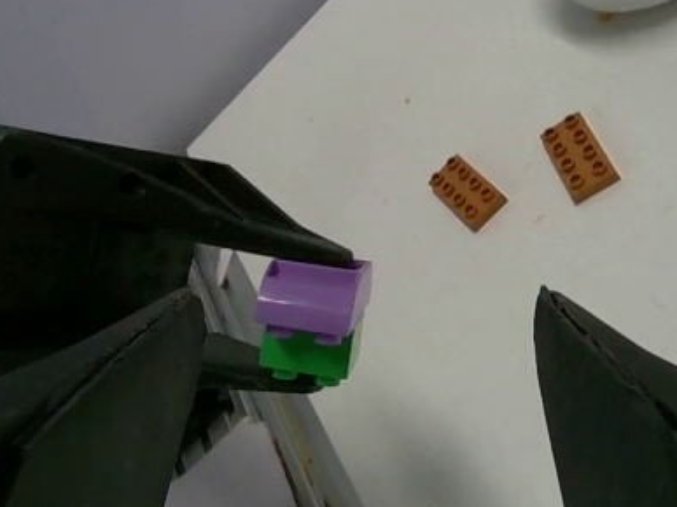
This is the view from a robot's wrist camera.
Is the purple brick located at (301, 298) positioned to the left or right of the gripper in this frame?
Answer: Confirmed: left.
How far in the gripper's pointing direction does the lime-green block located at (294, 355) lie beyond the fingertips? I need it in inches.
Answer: Still 1.4 in.
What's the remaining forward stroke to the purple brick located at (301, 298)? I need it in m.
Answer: Roughly 0.044 m ahead of the tips.
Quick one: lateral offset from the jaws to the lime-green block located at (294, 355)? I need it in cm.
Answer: 3.0 cm to the left, approximately.
